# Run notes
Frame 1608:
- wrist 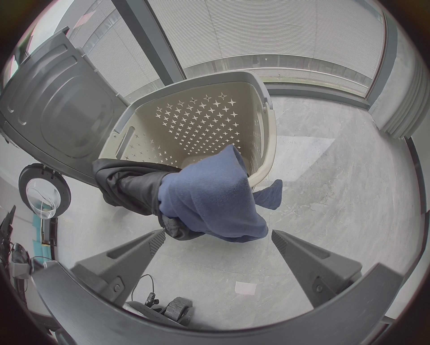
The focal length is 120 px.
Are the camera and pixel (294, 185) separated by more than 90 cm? no
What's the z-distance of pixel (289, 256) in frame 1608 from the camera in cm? It's roughly 6.9 cm from the lens.
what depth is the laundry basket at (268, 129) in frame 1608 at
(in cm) Approximately 12.2 cm.
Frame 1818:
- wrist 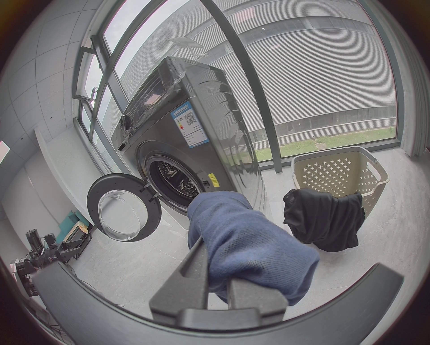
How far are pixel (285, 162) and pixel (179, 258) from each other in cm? About 113.7 cm.
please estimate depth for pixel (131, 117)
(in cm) The camera is 32.4 cm from pixel (131, 117).
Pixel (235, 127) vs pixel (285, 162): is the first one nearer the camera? yes
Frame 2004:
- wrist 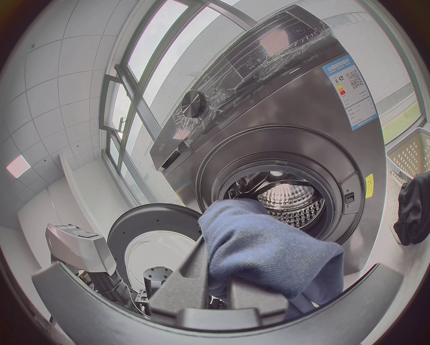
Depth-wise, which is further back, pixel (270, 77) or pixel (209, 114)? Pixel (209, 114) is deeper.
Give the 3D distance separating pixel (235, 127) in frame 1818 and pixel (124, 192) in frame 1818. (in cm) Somewhere around 63.7 cm.
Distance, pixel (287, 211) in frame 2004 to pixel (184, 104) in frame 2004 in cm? approx 57.9 cm
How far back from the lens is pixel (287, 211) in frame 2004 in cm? 47.3 cm or so.
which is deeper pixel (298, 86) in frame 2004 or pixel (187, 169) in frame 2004 Pixel (187, 169) in frame 2004 lies farther out.
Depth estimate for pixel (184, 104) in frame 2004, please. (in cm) It's about 22.7 cm away.
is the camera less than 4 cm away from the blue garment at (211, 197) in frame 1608 no
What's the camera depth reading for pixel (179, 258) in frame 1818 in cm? That's 66.7 cm.
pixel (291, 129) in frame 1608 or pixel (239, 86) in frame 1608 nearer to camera Pixel (239, 86) in frame 1608 is in front.
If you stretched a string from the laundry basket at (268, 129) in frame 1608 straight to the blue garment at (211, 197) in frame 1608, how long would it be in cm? Looks like 9.8 cm.
